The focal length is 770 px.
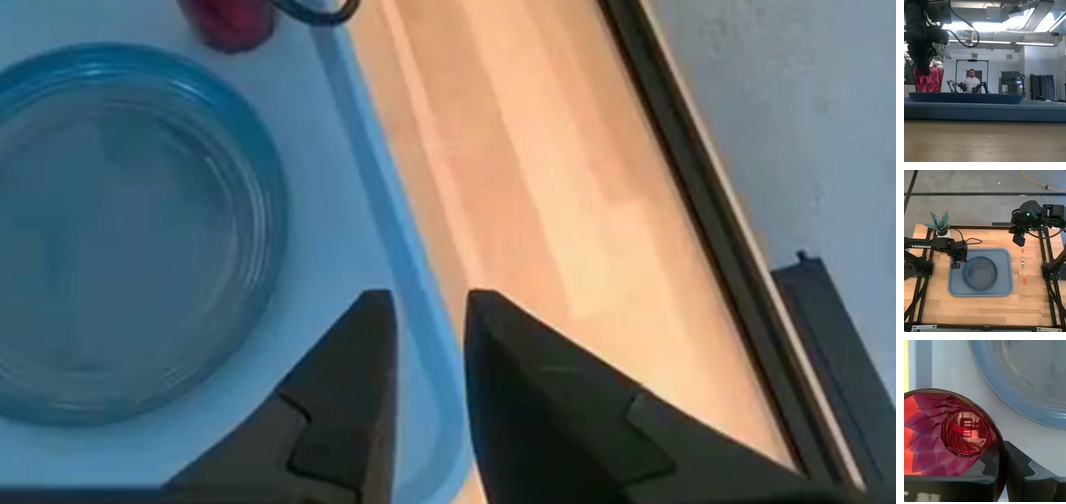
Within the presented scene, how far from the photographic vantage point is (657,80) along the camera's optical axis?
573 millimetres

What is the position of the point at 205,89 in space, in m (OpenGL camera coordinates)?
(-0.172, 0.115, -0.521)

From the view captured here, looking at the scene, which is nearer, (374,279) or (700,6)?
(374,279)

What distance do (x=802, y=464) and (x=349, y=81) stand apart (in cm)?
38.6

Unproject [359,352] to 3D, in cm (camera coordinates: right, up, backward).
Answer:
(-1.0, -1.1, -8.7)

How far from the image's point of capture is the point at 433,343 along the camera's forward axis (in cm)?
50.1

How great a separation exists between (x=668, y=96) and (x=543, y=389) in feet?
1.727

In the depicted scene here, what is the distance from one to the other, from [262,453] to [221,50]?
52.9 centimetres

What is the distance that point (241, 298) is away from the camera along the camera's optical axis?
49.2 cm

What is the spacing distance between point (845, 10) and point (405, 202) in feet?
4.787

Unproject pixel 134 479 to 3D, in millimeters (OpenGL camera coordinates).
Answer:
(-194, -141, -461)

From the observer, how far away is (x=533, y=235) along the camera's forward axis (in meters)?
0.543

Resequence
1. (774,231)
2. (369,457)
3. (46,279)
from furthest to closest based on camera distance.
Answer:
(774,231) > (46,279) > (369,457)

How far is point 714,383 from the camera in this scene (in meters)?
0.534

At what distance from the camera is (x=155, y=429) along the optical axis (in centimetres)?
47.1

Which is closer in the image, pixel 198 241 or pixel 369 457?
pixel 369 457

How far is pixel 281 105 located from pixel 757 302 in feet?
1.150

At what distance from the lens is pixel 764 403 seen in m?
0.535

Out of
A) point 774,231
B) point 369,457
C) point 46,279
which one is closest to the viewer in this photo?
point 369,457

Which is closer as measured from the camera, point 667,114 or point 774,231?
point 667,114

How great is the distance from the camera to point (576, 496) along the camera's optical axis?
0.064 meters

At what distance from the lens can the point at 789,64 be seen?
1580mm

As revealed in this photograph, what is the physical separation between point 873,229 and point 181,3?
55.01 inches
